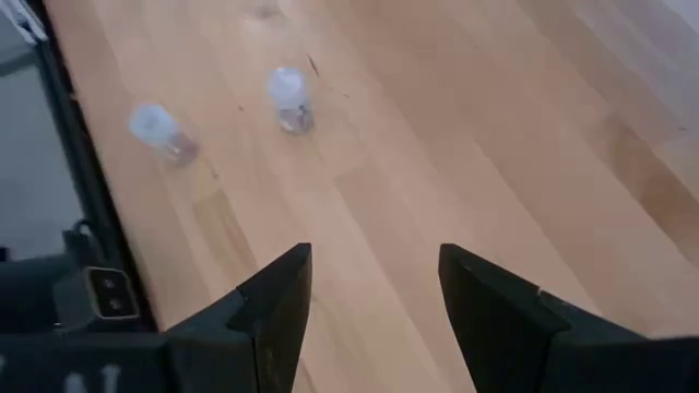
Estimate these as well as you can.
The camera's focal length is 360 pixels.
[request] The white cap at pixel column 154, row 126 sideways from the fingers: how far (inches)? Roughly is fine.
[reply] Around 7 in left.
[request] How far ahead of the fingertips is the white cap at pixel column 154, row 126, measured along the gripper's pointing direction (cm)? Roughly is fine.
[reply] About 19 cm, forward only.
